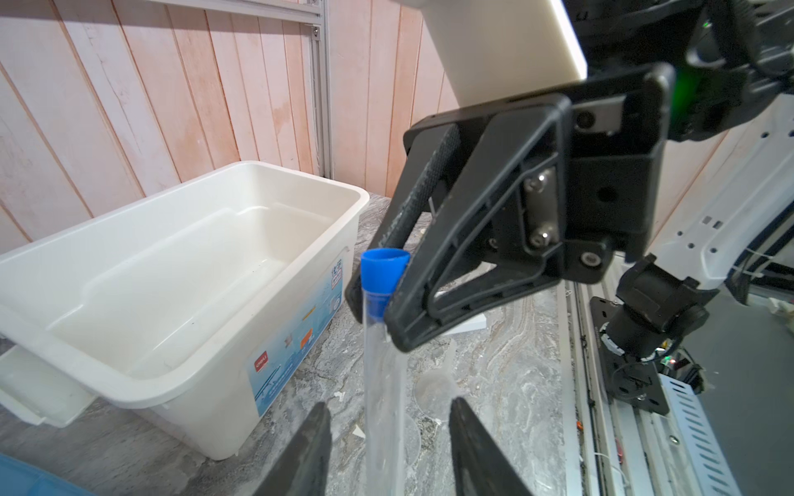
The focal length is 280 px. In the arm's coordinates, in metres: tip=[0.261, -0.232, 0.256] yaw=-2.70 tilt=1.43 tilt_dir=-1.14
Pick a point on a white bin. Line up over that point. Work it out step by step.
White bin: pixel (166, 308)
Where the gripper would land: (385, 428)
Offset right in the image ≈ -0.287 m
Offset up in the image ≈ 0.226 m
Image right, in the arm's axes = (cos(yaw), sin(yaw)) = (cos(-2.70), sin(-2.70)) = (-0.904, -0.427)
Image up, in the arm's axes = (-sin(yaw), cos(yaw)) = (0.427, -0.904)
Move = offset right · image right + offset up · image up = -0.287 · (-0.904, -0.427) + 0.226 · (0.427, -0.904) = (0.356, -0.082) m
New position = tip + move = (0.261, -0.232) + (0.356, -0.082) = (0.617, -0.314) m
Length of the move = √(0.356² + (-0.082)²) = 0.365 m
Lined up before moving (within 0.02 m)? 0.365 ≥ 0.02, so no
